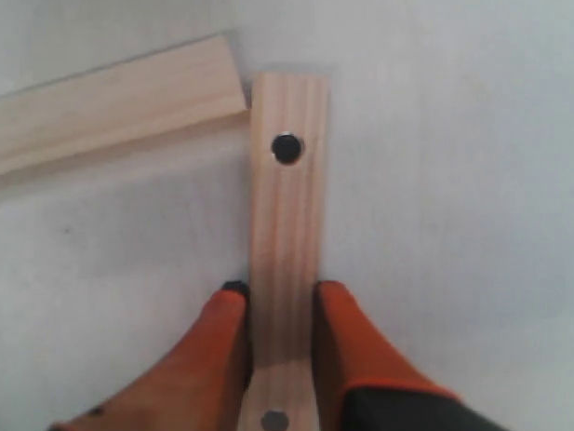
range to the point at (283, 35) ... 0.104 meters
the point at (460, 237) / the point at (354, 418) distance ... 0.063 meters
the point at (351, 205) or the point at (168, 393) in front ... The point at (168, 393)
lens-to-point at (34, 151) distance ... 0.109 meters
far object the point at (460, 237) vs the point at (354, 418) ... The point at (460, 237)
Distance (the point at (168, 393), the point at (351, 205)) ... 0.062 meters
the point at (573, 361) depth ... 0.124 meters
